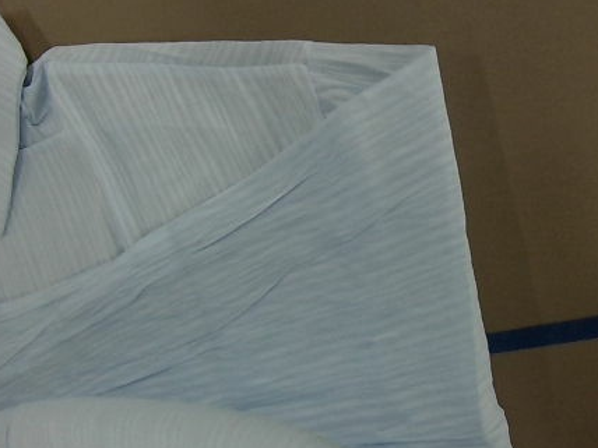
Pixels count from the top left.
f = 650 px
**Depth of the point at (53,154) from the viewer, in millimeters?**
Roughly 357 mm from the viewpoint.

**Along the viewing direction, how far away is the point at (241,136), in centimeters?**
It's roughly 31.7 cm from the lens.

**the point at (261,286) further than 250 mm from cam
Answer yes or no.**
Yes

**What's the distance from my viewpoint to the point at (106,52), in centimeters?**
33.9 cm.

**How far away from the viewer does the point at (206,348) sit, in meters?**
Its depth is about 0.337 m.

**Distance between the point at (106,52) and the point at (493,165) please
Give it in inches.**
Looks like 8.1 in.

